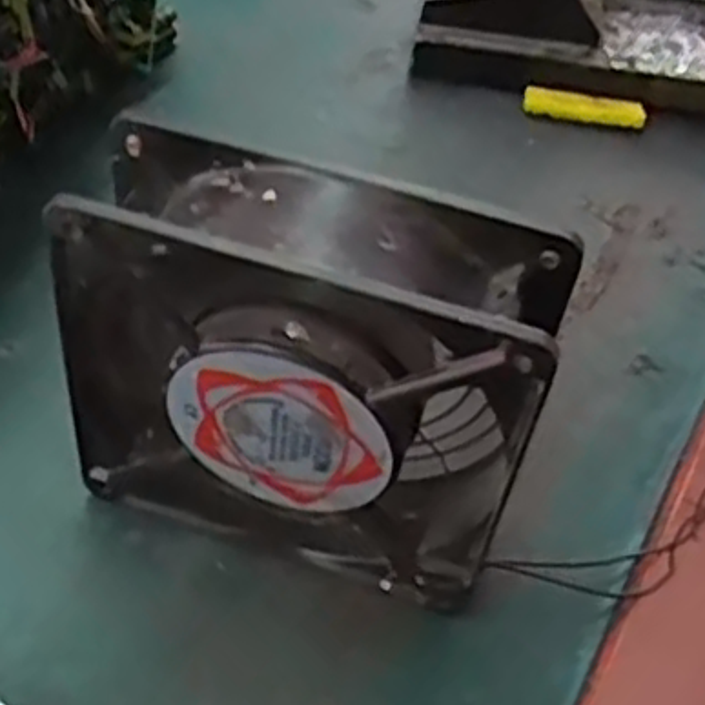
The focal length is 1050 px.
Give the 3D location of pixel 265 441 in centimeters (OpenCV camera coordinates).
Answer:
(-2.3, 2.3, 27.4)

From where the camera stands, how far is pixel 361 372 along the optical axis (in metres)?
0.253

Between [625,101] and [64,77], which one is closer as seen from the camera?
[64,77]

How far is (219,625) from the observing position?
297 mm

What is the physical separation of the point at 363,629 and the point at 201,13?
33.1cm

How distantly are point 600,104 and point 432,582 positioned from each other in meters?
0.260

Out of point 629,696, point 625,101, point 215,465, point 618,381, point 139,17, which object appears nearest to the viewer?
point 215,465

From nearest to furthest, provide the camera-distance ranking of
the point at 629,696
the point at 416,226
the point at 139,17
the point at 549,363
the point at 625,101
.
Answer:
the point at 549,363 → the point at 416,226 → the point at 139,17 → the point at 625,101 → the point at 629,696

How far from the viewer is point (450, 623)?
306 millimetres

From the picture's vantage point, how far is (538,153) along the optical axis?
0.456 m

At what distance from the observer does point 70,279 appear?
25.7 centimetres

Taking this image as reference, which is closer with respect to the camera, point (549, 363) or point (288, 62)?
point (549, 363)

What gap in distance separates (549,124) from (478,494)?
23.4 cm

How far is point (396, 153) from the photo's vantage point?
455 millimetres

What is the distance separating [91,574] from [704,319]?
24.1cm

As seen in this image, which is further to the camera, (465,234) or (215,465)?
(215,465)

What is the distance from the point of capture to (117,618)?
0.298 m

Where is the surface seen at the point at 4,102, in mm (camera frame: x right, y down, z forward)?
(-131, -94, 390)

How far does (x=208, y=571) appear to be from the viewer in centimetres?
31.0

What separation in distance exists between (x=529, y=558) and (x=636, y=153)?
0.221 meters

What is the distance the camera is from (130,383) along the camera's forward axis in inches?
11.88

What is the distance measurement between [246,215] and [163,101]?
0.246 meters

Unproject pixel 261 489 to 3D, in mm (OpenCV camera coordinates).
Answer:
(-25, 38, 291)
